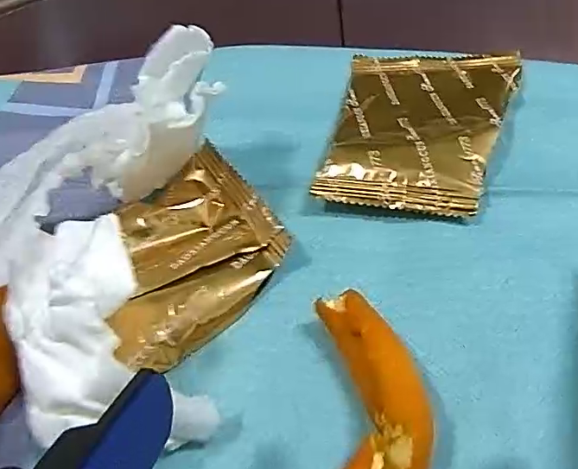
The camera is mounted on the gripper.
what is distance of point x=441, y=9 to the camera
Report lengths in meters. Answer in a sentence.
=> Relative to the camera, point x=441, y=9 sits at a depth of 0.539 metres.
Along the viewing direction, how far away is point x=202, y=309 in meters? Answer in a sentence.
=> Seen from the camera, point x=202, y=309 lies at a depth of 0.173 metres.
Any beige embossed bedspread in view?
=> nope
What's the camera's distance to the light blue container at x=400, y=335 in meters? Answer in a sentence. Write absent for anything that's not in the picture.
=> absent
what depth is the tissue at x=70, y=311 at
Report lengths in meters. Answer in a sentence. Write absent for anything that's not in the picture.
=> The image puts the tissue at x=70, y=311 at a depth of 0.135 metres.
